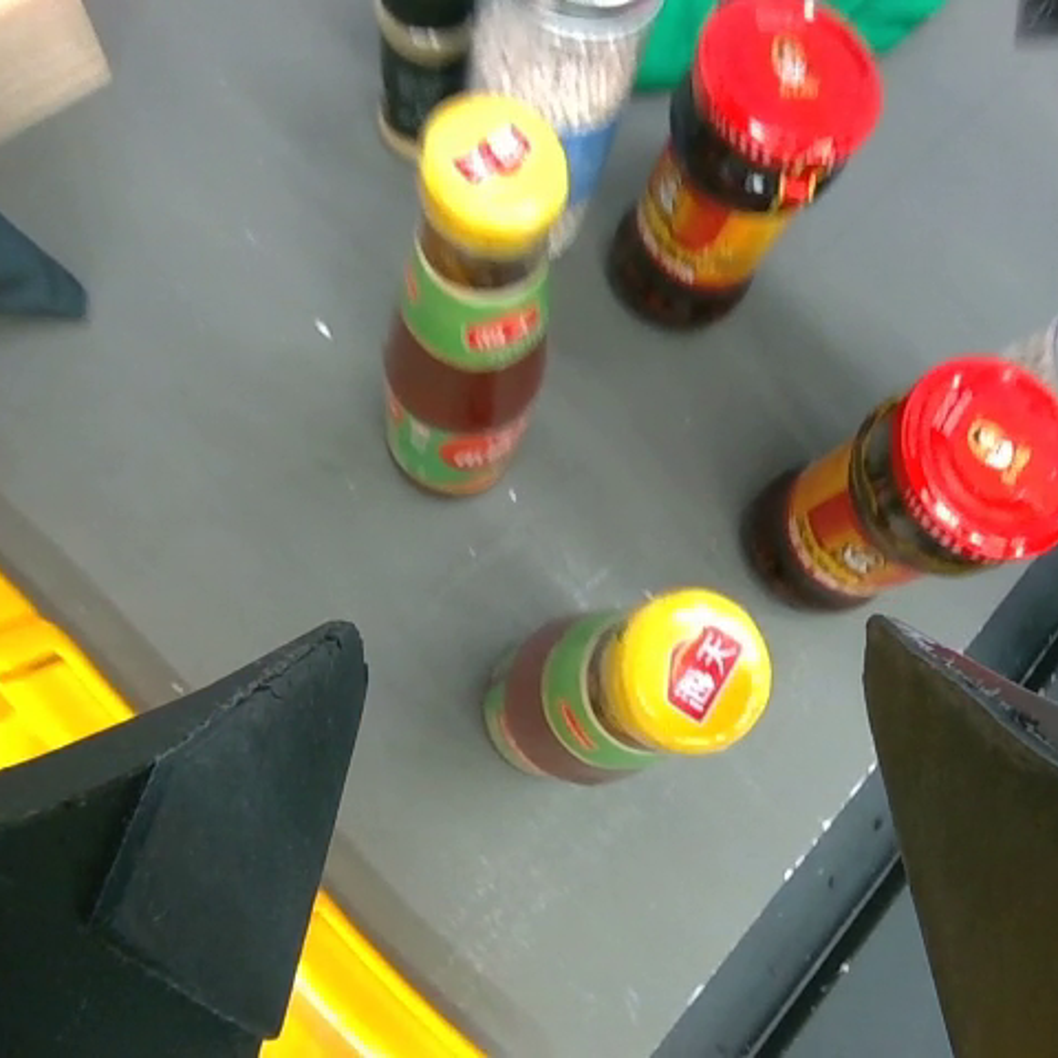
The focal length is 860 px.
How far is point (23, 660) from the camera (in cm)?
27.3
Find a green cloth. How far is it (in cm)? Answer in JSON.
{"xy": [660, 71], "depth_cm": 42.2}
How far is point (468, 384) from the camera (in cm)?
25.2
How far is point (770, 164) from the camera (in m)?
0.28
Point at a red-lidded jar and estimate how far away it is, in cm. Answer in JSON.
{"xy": [962, 479], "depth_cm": 25.8}
